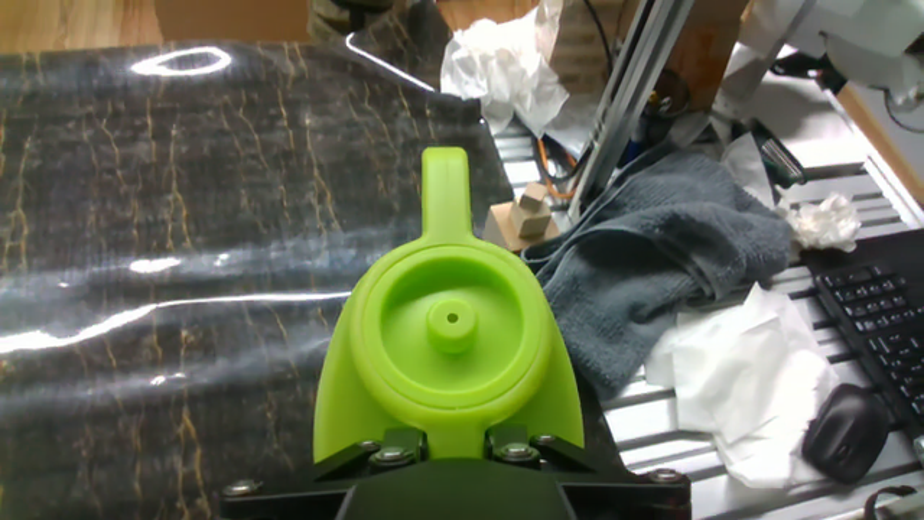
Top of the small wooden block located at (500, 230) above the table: 6.2 cm.
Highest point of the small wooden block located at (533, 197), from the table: 10.6 cm.
